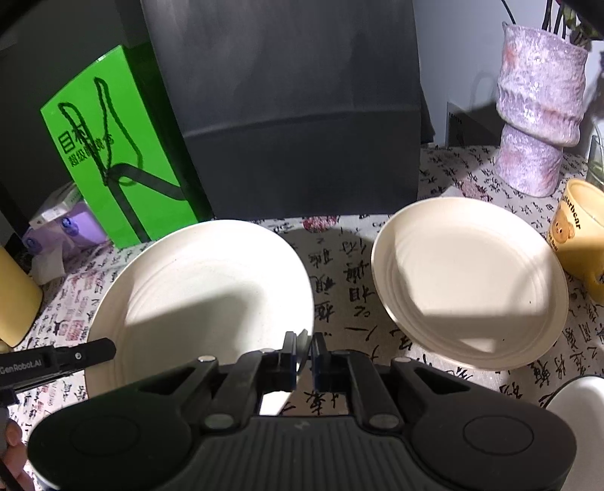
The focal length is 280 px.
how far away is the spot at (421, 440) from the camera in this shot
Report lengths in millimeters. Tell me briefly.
Its depth is about 47 mm.

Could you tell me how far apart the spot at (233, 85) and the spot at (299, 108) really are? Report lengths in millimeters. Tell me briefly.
Just about 72 mm.

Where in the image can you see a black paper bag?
(287, 113)

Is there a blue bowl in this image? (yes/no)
No

